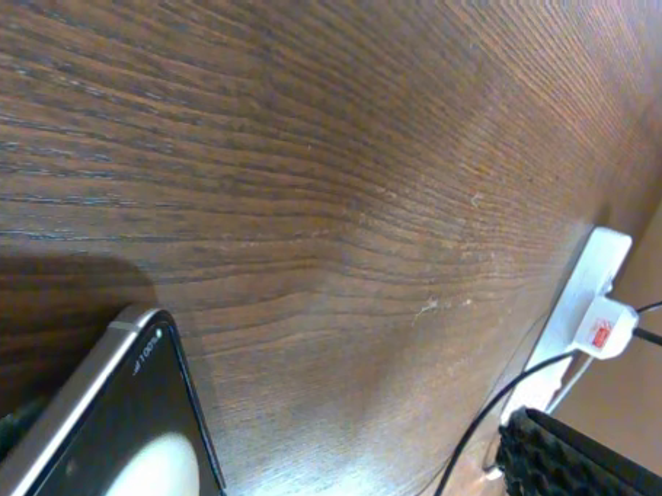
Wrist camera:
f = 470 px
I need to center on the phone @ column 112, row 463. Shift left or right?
Hmm, left.
